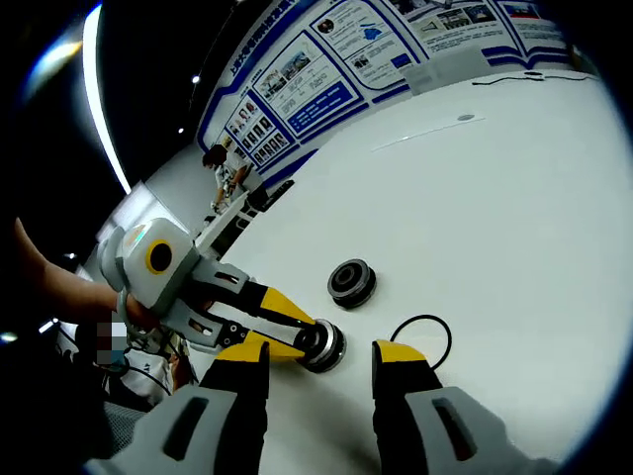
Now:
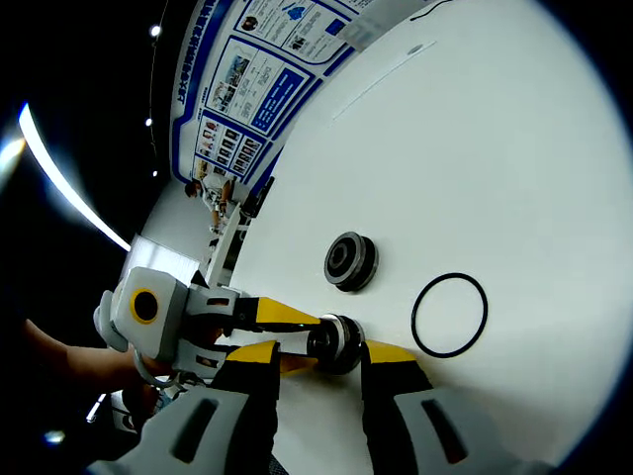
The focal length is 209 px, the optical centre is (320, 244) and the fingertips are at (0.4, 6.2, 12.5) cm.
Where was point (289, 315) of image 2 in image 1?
[291, 309]
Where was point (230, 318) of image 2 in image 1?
[235, 295]
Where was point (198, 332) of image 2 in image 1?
[195, 297]
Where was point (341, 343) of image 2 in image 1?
[327, 347]
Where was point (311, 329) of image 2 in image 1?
[304, 327]
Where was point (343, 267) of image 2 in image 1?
[346, 286]
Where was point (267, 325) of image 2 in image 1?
[268, 312]
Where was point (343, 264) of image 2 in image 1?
[347, 284]
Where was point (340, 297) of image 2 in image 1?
[335, 309]
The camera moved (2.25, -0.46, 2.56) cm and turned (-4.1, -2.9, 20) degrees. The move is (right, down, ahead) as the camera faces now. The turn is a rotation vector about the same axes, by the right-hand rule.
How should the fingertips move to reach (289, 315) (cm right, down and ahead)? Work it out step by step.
Match in image 1: (291, 309)
Lens distortion: small
With the camera's turn undone = (291, 309) rotated by (4.1, 2.9, -20) degrees = (323, 297)
Shift in x = 323 - 289 = 34 px
Pixels from centre = 323 - 320 = 3 px
Depth = (focal length · move right - pixels from centre · move ahead) / shift = (209 · 2.25 - 3 · 2.56) / 34 = (470.25 - 7.68) / 34 = 462.57 / 34 = 13.6 cm
Right of the camera ≈ -2.1 cm
Down from the camera ≈ 4.8 cm
Offset = (right, down, depth) - fingertips = (-2.1, 4.8, 13.6) - (0.4, 6.2, 12.5) = (-2.5, -1.4, 1.1) cm
Between the fingers? maybe
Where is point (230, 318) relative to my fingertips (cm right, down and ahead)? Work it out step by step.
Match in image 1: (235, 295)
Lens distortion: too large to triangulate
Depth ≈ 14.3 cm
Right of the camera ≈ -6.8 cm
Down from the camera ≈ 5.6 cm
Offset = (right, down, depth) - fingertips = (-6.8, 5.6, 14.3) - (0.4, 6.2, 12.5) = (-7.2, -0.6, 1.8) cm
Between the fingers? no
